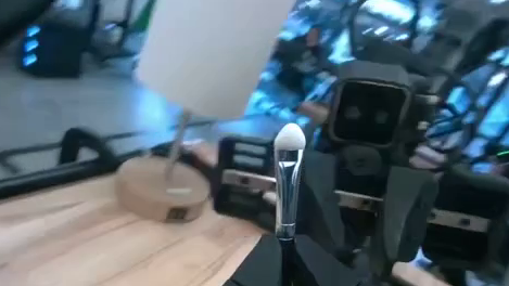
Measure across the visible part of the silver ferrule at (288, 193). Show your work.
Actual span ≈ 2.6 cm
Edge pixels: (288, 151), (288, 238)
Span in pixels = 238 - 151 = 87 px
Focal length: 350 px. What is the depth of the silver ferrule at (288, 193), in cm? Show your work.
Distance from the camera = focal length * actual span / span in pixels = 350 * 2.6 / 87 = 10.5 cm
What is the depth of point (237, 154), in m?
0.235
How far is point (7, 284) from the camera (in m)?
0.332
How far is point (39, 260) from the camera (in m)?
0.370
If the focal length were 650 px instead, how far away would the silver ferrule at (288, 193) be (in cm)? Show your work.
Distance from the camera = focal length * actual span / span in pixels = 650 * 2.6 / 87 = 19.4 cm
